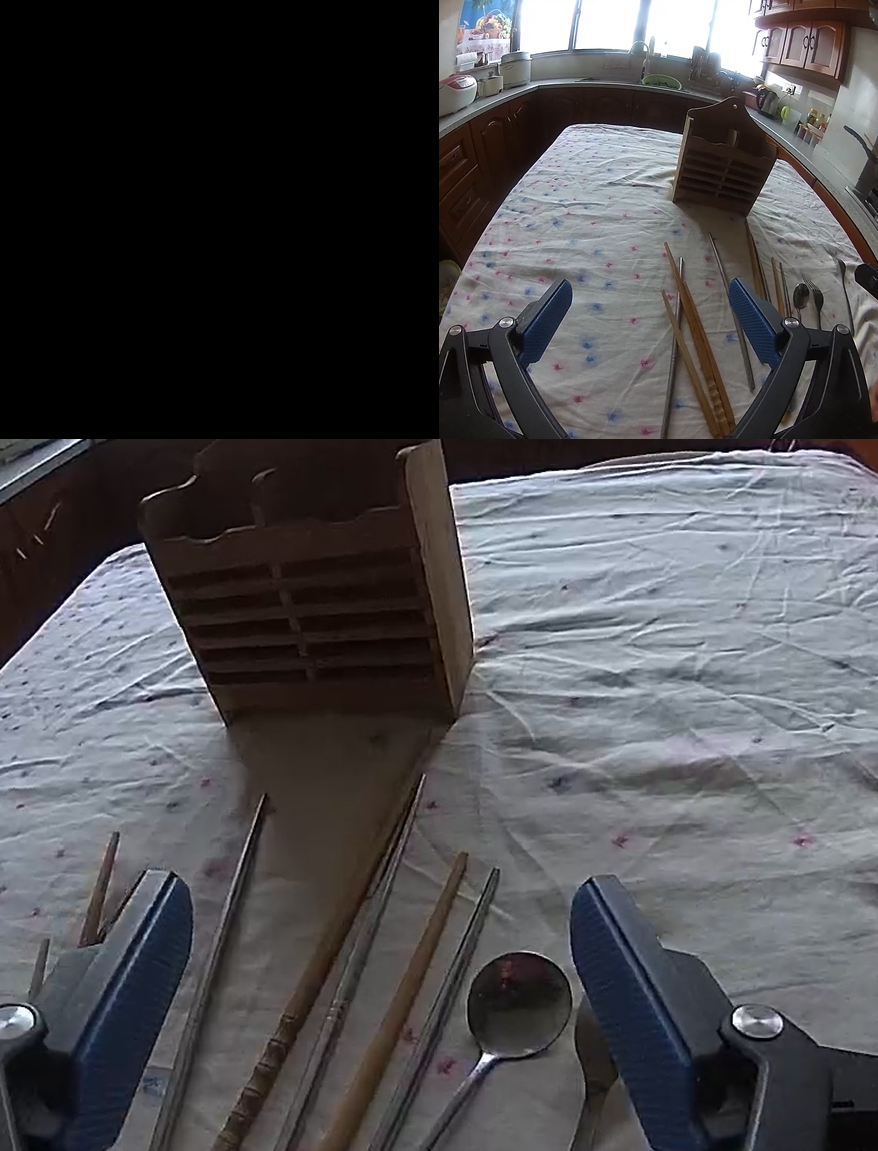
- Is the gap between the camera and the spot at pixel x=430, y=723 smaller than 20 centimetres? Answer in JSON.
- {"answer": false}
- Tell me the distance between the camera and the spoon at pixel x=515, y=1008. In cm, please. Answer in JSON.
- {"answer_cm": 22.3}
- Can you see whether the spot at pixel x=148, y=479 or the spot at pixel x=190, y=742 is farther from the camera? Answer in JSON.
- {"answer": "spot at pixel x=148, y=479"}
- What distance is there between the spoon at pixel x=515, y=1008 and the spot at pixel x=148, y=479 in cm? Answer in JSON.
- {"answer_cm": 165.3}
